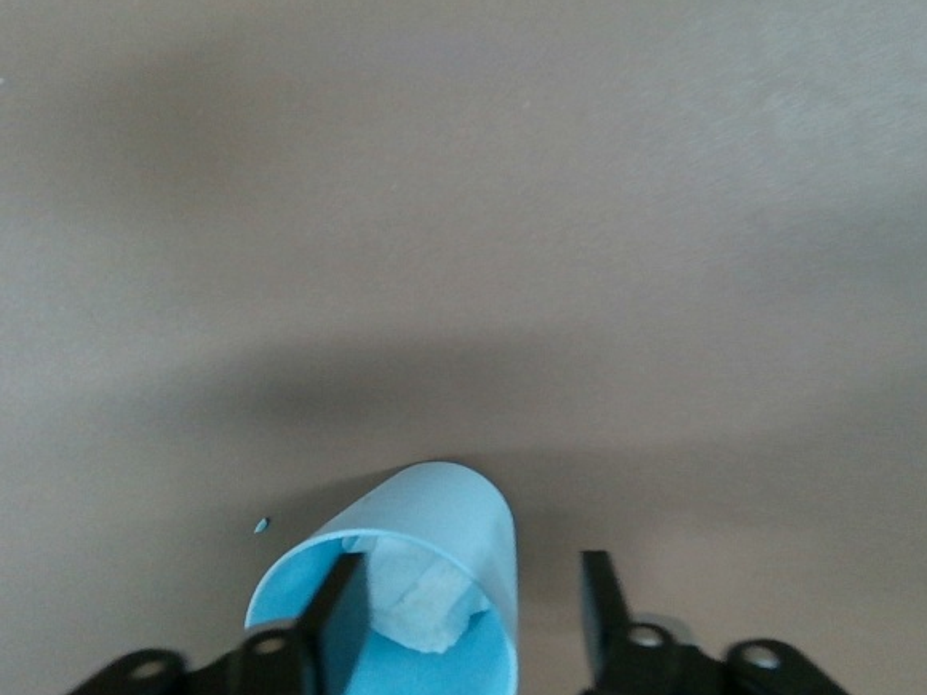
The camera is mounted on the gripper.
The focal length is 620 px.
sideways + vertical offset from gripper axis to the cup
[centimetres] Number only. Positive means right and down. -1.2, -1.0
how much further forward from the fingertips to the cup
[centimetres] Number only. 2.5
